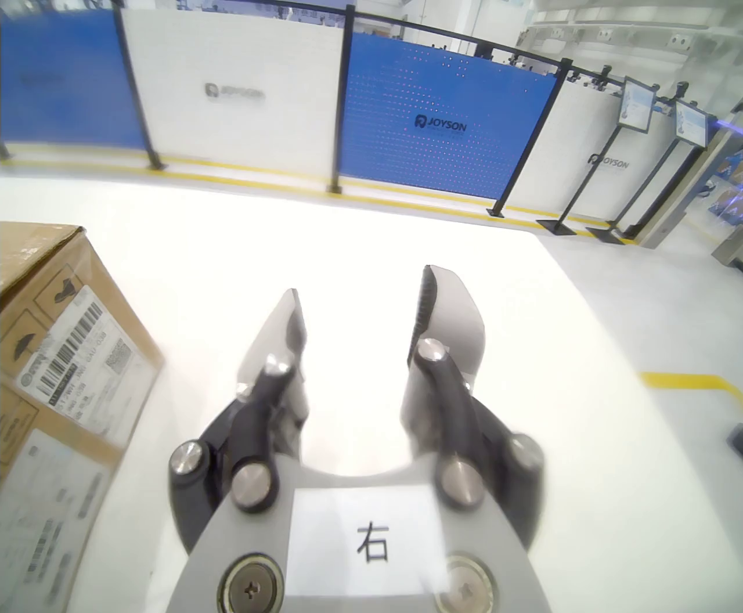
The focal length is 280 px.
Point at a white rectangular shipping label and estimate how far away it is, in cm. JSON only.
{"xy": [86, 371], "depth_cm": 18.2}
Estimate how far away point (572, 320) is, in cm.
42.9
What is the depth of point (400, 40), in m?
1.69
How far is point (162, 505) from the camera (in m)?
0.21
